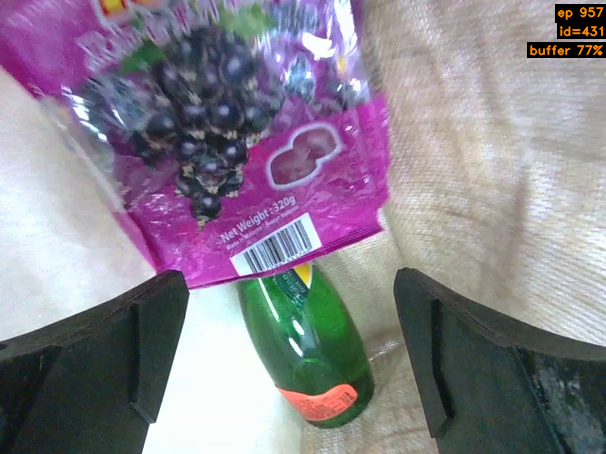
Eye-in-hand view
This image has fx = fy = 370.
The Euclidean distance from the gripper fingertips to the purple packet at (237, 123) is 68 millimeters.
